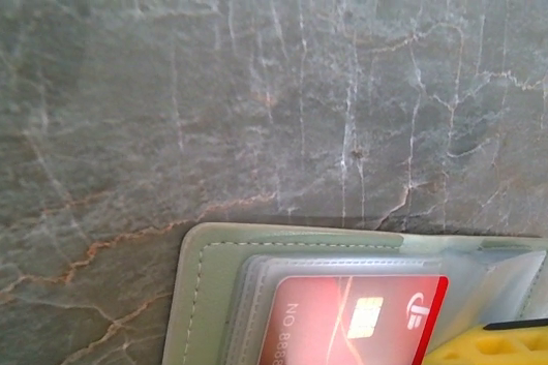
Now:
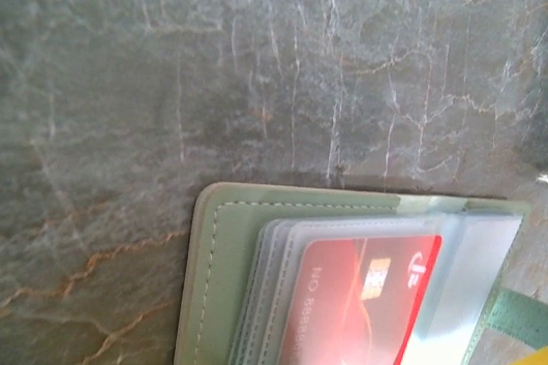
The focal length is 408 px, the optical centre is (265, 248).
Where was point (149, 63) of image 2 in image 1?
[141, 50]
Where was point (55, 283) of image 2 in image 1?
[56, 271]
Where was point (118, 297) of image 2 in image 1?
[121, 285]
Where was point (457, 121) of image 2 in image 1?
[495, 101]
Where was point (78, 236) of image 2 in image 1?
[76, 224]
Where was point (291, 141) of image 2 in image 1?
[299, 126]
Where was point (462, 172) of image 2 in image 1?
[503, 156]
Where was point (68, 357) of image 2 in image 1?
[74, 341]
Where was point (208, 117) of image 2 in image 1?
[207, 103]
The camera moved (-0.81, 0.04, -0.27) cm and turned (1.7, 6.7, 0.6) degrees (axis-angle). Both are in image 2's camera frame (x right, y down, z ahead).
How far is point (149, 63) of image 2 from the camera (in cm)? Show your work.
Match in image 1: (141, 50)
Lens distortion: small
Without the rotation = (141, 50) rotated by (-1.7, -6.7, -0.6) degrees = (87, 58)
Parallax in x = 87 - 149 = -62 px
Pixels from centre = 87 - 265 = -178 px
Depth = (focal length × move right - pixels from centre × move ahead) / parallax = (408 × (-0.81) - (-178) × (-0.27)) / (-62) = (-330.48 - 48.06) / (-62) = -378.54 / (-62) = 6.1 cm
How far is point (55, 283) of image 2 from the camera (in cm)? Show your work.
Match in image 1: (56, 271)
Lens distortion: small
Without the rotation = (56, 271) rotated by (-1.7, -6.7, -0.6) degrees = (-9, 288)
Parallax in x = -9 - 55 = -64 px
Pixels from centre = -9 - 265 = -274 px
Depth = (focal length × move right - pixels from centre × move ahead) / parallax = (408 × (-0.81) - (-274) × (-0.27)) / (-64) = (-330.48 - 73.98) / (-64) = -404.46 / (-64) = 6.3 cm
